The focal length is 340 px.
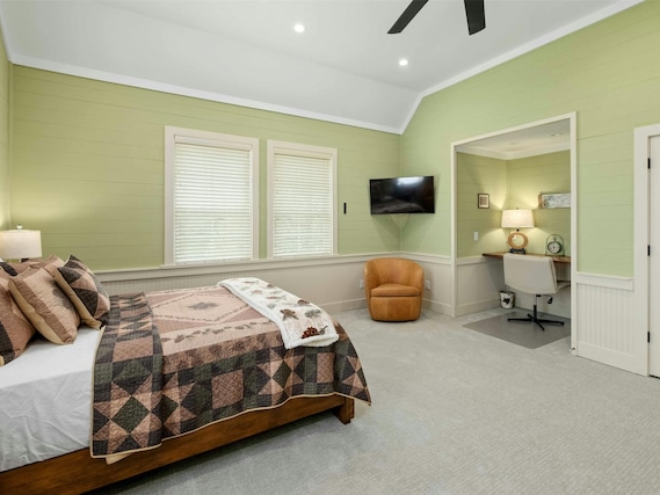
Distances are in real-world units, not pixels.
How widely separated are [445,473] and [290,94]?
4.39 m

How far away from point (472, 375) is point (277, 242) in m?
2.91

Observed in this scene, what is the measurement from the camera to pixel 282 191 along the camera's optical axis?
4.76 m

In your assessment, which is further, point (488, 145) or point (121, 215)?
point (488, 145)

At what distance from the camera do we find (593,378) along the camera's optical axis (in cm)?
293

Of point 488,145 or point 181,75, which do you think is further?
point 488,145

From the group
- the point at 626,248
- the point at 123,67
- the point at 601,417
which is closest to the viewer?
the point at 601,417

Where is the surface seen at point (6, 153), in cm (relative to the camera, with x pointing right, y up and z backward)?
(-293, 85, -316)

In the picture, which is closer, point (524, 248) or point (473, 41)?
point (473, 41)

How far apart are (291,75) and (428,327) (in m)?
3.67

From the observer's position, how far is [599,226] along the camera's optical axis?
326 cm

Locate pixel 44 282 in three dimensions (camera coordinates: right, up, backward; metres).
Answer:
(-1.62, -0.20, -1.98)

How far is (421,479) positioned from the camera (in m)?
1.80

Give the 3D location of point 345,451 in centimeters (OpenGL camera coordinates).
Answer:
(9, -123, -204)

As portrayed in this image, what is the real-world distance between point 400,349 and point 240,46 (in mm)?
3771

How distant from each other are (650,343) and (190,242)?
189 inches

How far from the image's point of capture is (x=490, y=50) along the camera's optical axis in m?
3.96

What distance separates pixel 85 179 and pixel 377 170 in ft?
12.7

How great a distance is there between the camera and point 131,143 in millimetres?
3778

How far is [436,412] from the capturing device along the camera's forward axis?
8.01 feet

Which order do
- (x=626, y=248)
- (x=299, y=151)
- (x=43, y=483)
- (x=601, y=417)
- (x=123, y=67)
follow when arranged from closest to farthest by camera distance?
(x=43, y=483) < (x=601, y=417) < (x=626, y=248) < (x=123, y=67) < (x=299, y=151)

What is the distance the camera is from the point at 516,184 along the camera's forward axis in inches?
214

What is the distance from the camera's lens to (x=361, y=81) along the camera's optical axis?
4716 mm
